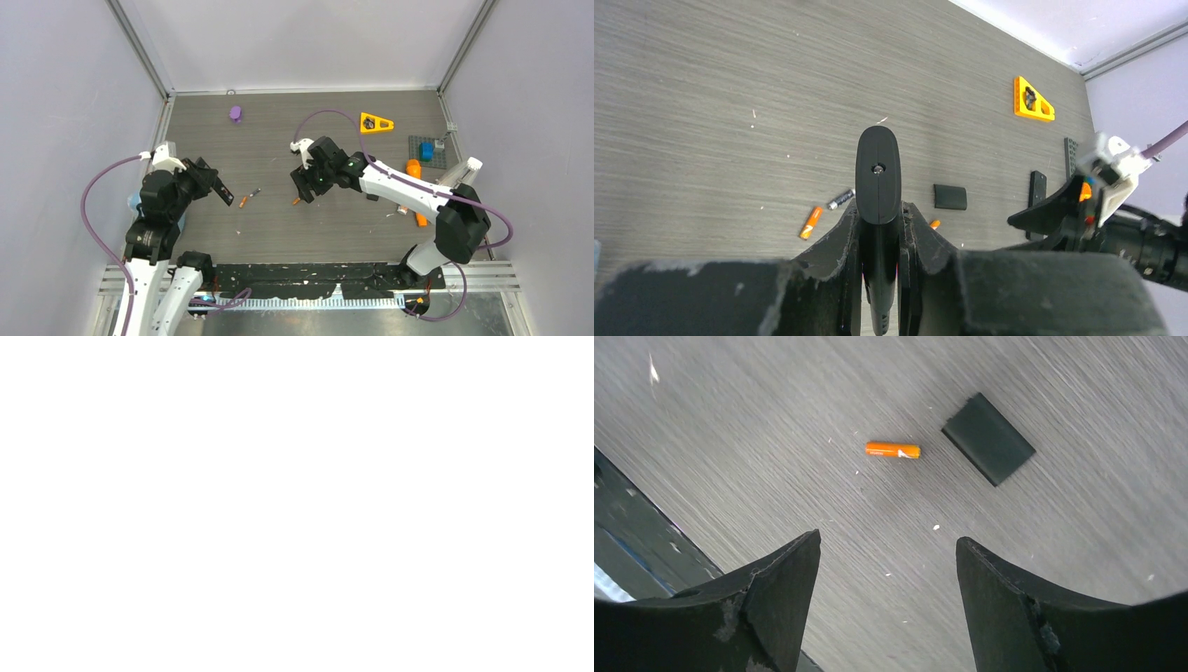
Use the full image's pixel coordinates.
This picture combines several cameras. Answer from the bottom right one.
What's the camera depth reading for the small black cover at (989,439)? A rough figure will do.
23 centimeters
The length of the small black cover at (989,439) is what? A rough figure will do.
6 centimeters
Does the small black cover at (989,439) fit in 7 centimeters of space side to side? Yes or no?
yes
